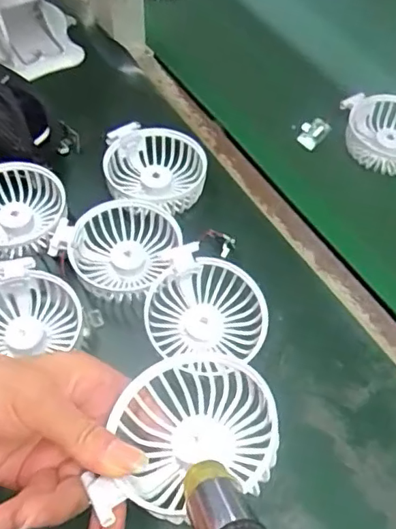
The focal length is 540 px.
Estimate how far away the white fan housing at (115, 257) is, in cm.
43.9
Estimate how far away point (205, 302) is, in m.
0.388
